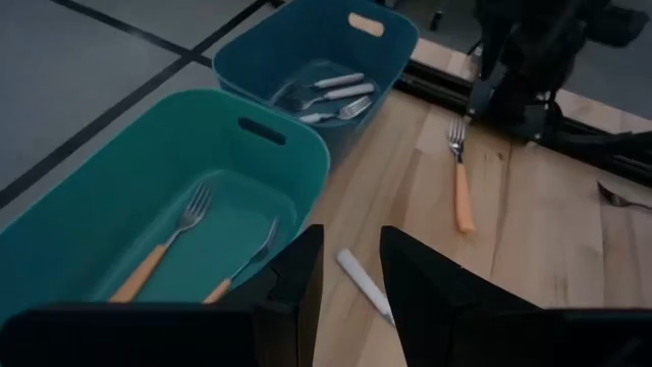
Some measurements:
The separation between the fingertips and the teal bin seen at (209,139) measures 13 in.
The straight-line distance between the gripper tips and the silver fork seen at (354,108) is 17 in.
